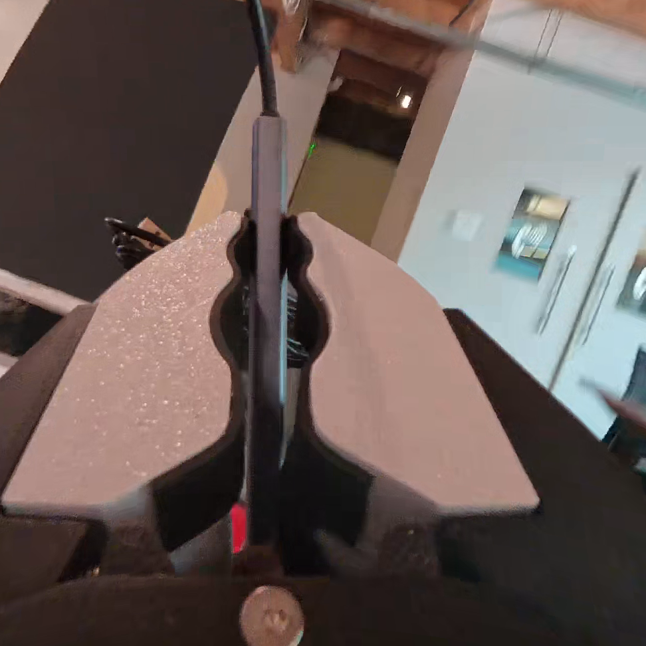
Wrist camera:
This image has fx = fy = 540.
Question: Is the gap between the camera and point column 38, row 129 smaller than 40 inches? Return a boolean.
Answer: true

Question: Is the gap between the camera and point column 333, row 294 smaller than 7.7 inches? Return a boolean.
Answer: true

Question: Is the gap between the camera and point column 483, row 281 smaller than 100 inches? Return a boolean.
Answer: false

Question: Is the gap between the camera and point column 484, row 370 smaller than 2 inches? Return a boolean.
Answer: false

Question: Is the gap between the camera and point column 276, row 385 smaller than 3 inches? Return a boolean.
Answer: false

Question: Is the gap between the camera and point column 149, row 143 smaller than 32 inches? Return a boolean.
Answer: true

